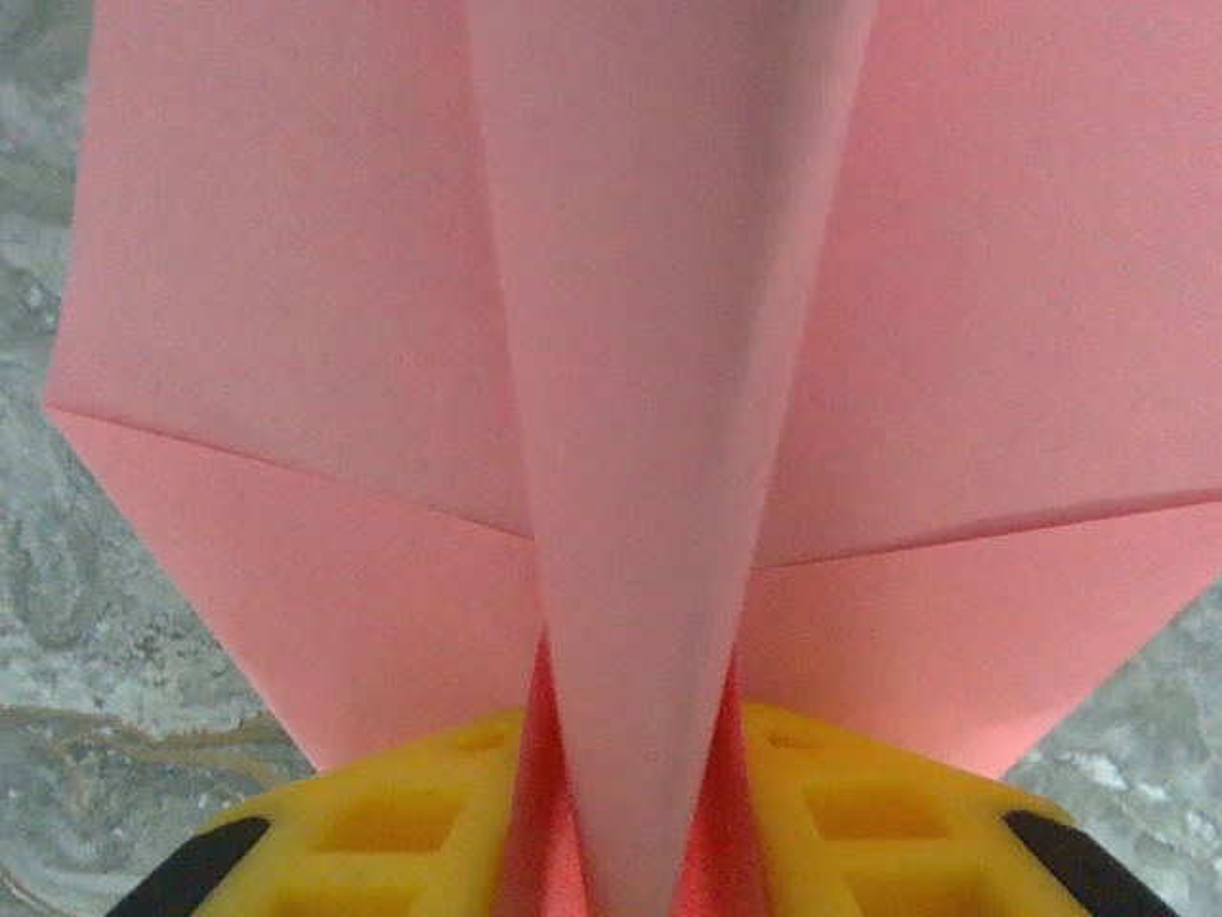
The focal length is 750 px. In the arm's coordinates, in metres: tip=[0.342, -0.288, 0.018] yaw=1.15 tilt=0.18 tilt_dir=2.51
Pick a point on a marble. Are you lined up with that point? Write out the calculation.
Marble: at (134, 730)
Where the gripper would land: (630, 741)
Gap right in the image ≈ -0.061 m
Gap up in the image ≈ 0.002 m
Image right, in the arm's axes = (cos(yaw), sin(yaw)) = (cos(1.15), sin(1.15)) = (0.408, 0.913)
Image up, in the arm's axes = (-sin(yaw), cos(yaw)) = (-0.913, 0.408)
Move = gap right × image right + gap up × image up = -0.061 × (0.408, 0.913) + 0.002 × (-0.913, 0.408) = (-0.027, -0.055) m
New position = tip + move = (0.342, -0.288) + (-0.027, -0.055) = (0.315, -0.343) m
Distance to move = √((-0.027)² + (-0.055)²) = 0.061 m
Lined up (within 0.02 m)? 0.061 ≥ 0.02, so no
